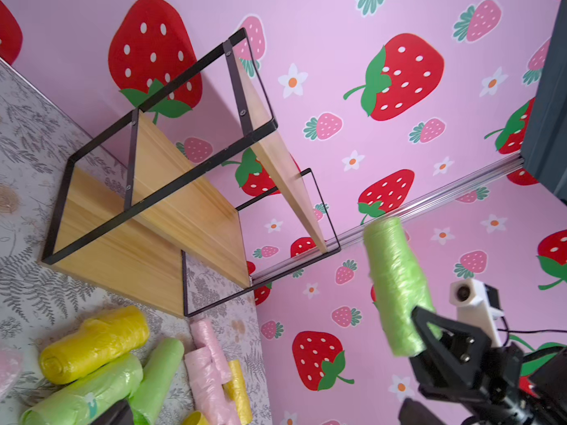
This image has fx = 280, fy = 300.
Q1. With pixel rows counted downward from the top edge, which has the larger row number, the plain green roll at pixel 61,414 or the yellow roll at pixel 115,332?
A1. The plain green roll

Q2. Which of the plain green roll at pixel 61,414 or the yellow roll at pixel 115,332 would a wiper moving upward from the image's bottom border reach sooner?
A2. The plain green roll

